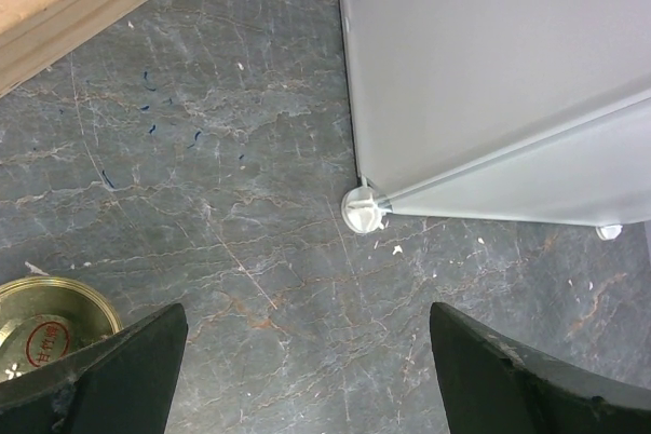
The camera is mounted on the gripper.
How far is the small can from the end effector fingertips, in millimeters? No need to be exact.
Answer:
120
